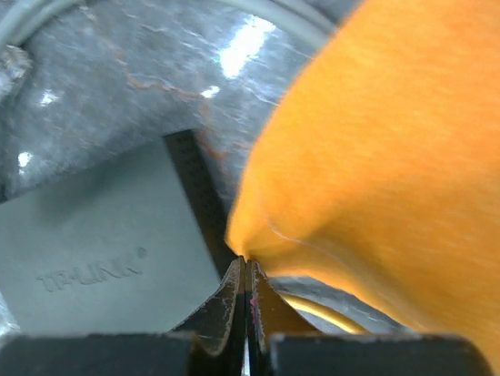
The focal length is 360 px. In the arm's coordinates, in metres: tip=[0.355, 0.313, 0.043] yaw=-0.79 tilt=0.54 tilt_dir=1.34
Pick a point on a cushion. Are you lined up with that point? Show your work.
Cushion: at (398, 181)
Spot straight below the gripper: (246, 269)
Error right in the image ≈ 0.054 m
Error up in the image ≈ 0.041 m
Image right, in the arm's axes = (cos(yaw), sin(yaw)) = (cos(-0.79), sin(-0.79)) = (0.704, -0.710)
Image up, in the arm's axes = (-sin(yaw), cos(yaw)) = (0.710, 0.704)
Move = error right · image right + error up · image up = 0.054 · (0.704, -0.710) + 0.041 · (0.710, 0.704) = (0.067, -0.009) m
Target = tip + move = (0.355, 0.313) + (0.067, -0.009) = (0.422, 0.304) m
Length of the move = √(0.067² + (-0.009)²) = 0.068 m
Lined up (within 0.02 m)? 0.068 ≥ 0.02, so no
